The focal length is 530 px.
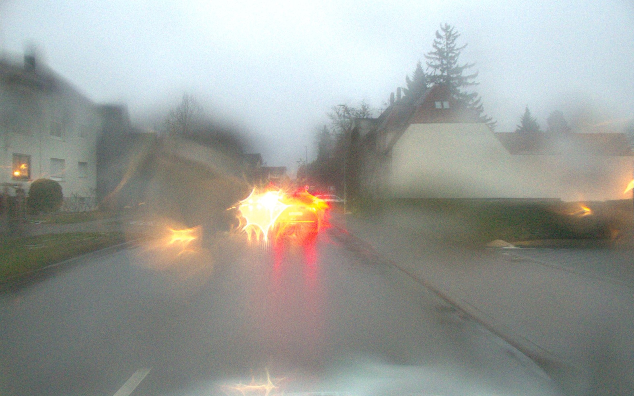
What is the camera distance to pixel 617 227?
1466cm

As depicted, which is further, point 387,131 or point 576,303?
point 387,131

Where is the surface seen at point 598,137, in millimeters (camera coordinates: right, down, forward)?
(22497, -4441, 43389)

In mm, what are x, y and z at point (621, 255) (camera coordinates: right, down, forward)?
(6930, 1348, 12322)

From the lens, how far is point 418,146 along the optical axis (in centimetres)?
4243

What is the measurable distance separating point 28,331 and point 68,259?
22.1 feet

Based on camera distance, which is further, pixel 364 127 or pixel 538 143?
pixel 364 127

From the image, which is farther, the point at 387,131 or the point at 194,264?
the point at 387,131

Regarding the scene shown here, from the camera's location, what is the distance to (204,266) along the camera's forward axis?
11.8 metres

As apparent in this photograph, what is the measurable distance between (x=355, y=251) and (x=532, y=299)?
752cm

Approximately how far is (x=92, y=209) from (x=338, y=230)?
94.2ft

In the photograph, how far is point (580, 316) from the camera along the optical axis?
658cm

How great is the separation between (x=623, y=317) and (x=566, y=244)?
8931 mm

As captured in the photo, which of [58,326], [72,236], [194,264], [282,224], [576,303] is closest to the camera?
[58,326]

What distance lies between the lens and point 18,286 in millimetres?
9857

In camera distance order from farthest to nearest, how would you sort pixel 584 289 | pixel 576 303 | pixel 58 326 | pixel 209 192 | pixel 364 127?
pixel 209 192 → pixel 364 127 → pixel 584 289 → pixel 576 303 → pixel 58 326

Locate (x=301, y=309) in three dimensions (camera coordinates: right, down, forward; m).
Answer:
(-0.29, 1.52, 7.45)

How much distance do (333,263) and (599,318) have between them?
6.72 metres

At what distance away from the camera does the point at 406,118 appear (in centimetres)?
4514

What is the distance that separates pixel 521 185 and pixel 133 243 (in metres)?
32.6

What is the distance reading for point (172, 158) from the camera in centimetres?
5038

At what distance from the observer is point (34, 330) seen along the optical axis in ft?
20.7

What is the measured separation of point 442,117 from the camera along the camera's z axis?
42.7 meters
